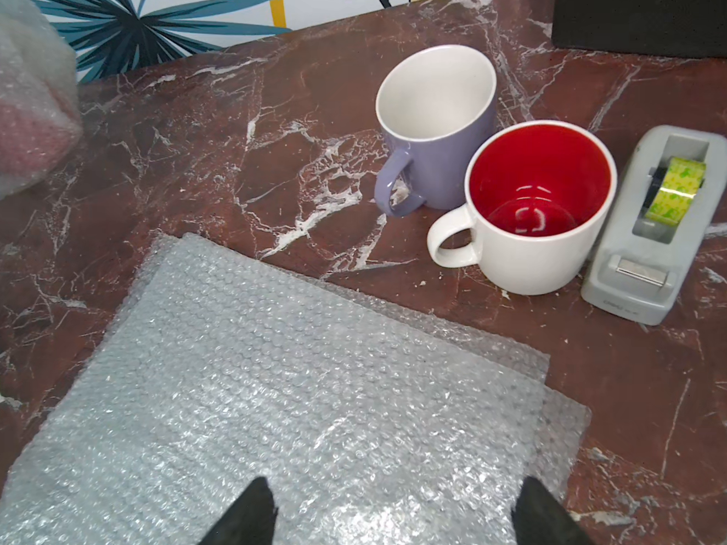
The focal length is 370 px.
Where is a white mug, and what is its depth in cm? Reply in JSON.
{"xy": [541, 172], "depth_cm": 26.1}
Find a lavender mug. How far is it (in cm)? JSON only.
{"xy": [435, 101], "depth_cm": 30.8}
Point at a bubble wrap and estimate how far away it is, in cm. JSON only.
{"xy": [244, 375], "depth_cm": 31.2}
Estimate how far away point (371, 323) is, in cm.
30.1
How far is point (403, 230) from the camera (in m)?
0.330
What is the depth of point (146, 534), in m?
0.279
